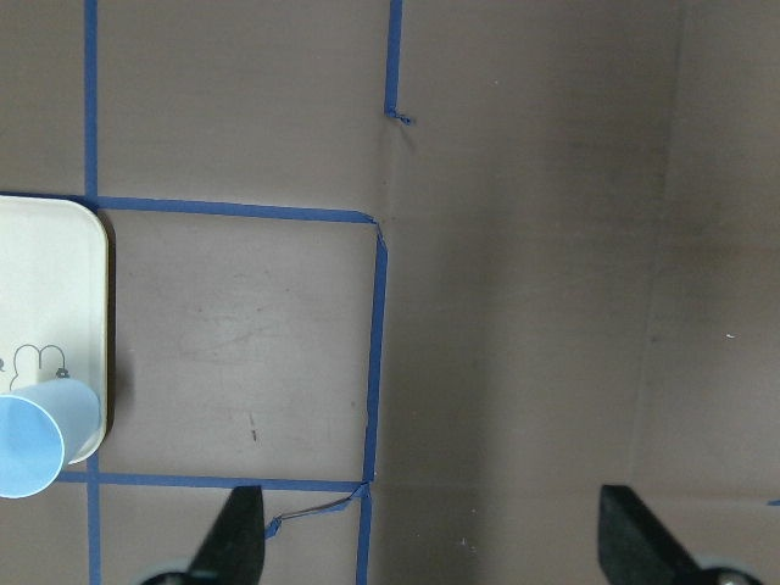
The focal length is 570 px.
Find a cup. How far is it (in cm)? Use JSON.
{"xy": [39, 447], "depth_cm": 46.1}
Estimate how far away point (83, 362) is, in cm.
48.0
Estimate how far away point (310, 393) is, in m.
0.49
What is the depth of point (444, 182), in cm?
47.4
